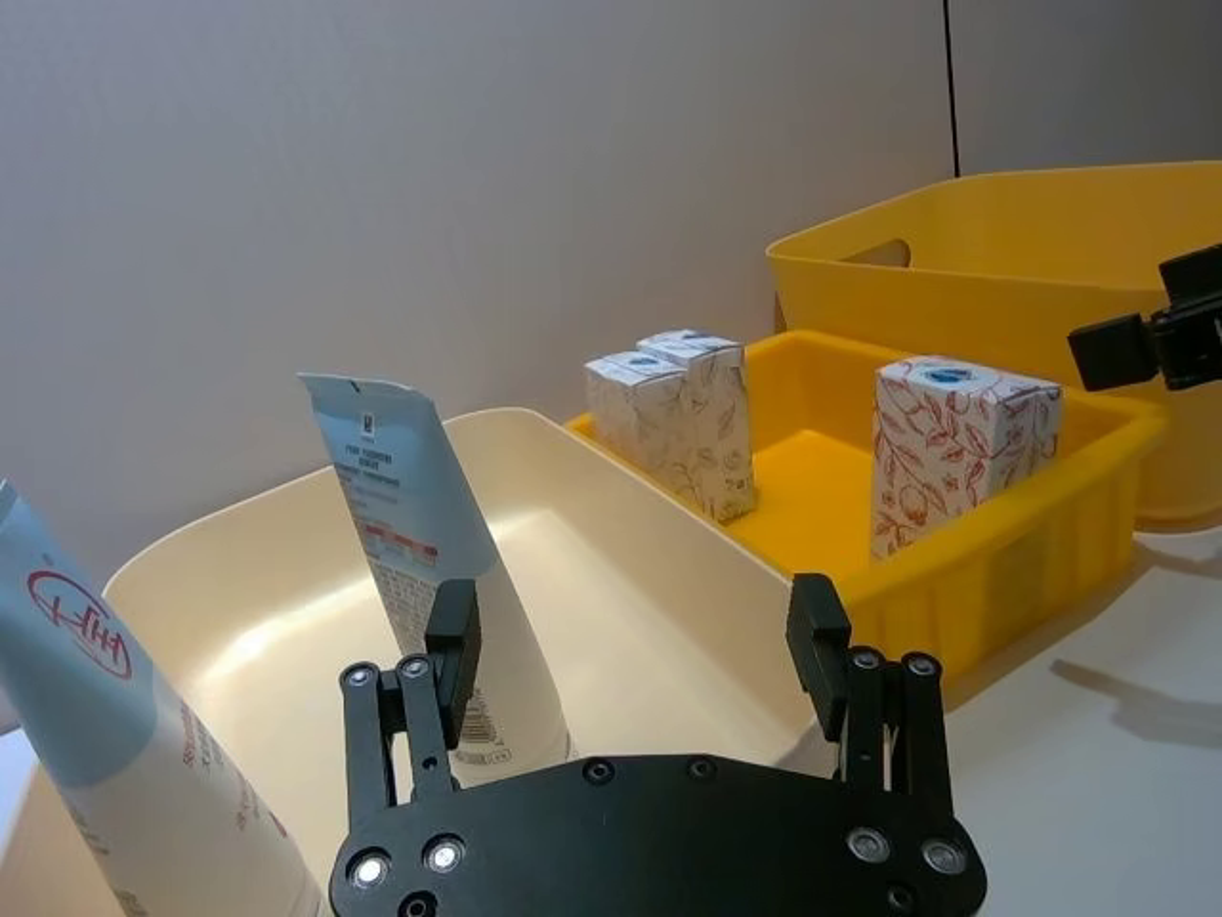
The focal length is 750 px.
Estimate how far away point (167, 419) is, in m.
0.416
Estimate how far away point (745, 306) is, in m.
0.536
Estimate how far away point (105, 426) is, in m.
0.406
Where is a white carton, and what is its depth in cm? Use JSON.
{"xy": [965, 430], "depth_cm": 27.5}
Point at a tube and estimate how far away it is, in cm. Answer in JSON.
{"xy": [413, 507], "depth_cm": 22.8}
